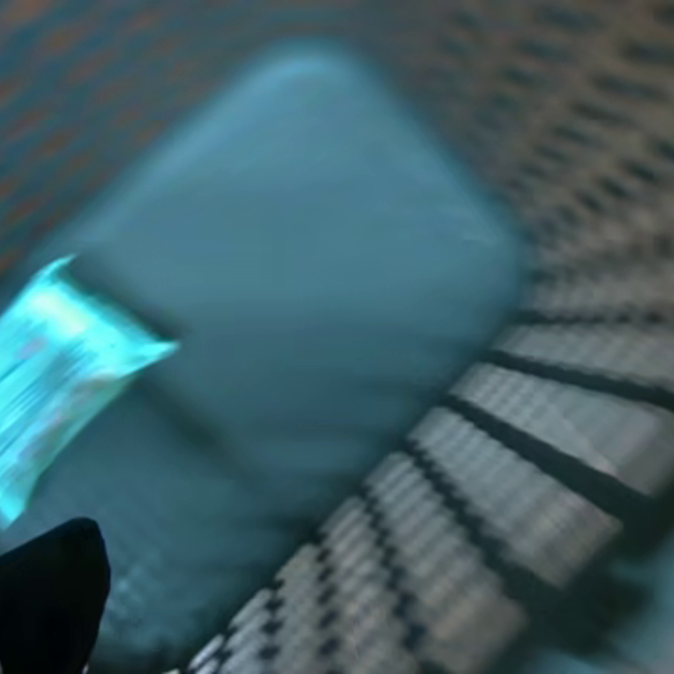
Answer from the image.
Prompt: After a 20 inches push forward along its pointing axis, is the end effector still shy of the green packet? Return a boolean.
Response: False

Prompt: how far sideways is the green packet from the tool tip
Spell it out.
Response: Left eight inches.

